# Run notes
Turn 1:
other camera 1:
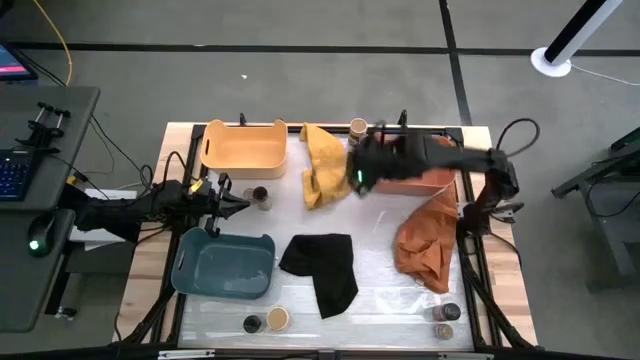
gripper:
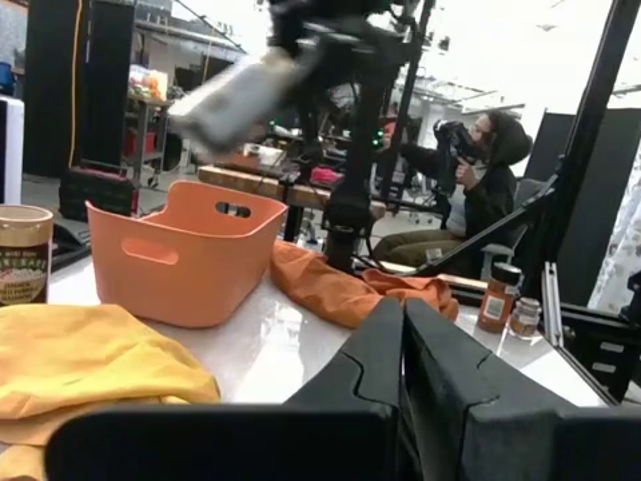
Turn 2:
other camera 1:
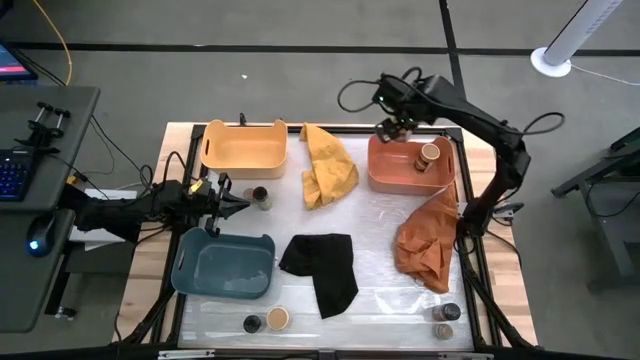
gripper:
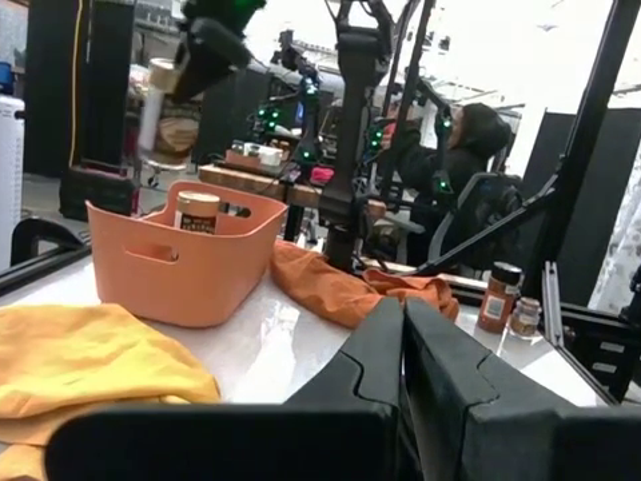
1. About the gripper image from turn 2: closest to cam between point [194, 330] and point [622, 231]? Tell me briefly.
Point [194, 330], it seems.
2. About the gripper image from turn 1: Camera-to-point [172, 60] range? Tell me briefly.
Somewhere near 4.63 meters.
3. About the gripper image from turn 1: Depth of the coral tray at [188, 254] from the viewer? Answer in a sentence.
I'd say 0.46 meters.
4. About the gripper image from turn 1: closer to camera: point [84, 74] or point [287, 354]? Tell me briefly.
Point [287, 354], by the look of it.
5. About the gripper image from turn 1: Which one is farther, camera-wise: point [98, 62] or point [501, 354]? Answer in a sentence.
Point [98, 62], it's more distant.
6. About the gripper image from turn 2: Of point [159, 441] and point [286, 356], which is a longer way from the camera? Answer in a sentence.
Point [286, 356] sits farther back.
